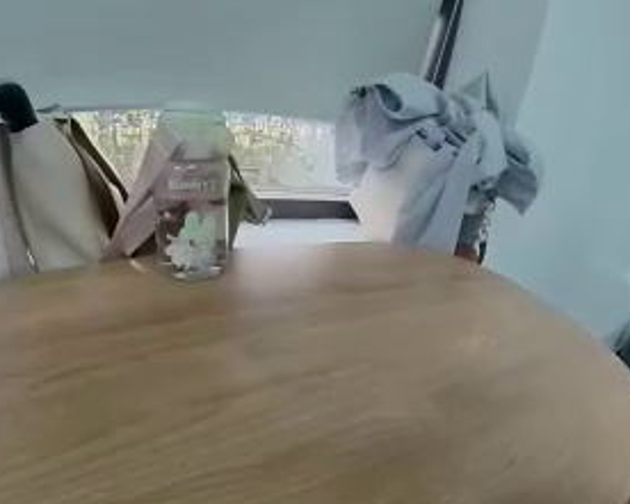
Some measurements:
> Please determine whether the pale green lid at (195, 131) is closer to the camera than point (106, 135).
yes
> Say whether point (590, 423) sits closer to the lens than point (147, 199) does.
yes
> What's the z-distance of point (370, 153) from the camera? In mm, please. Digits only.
690
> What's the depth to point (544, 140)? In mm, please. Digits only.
759
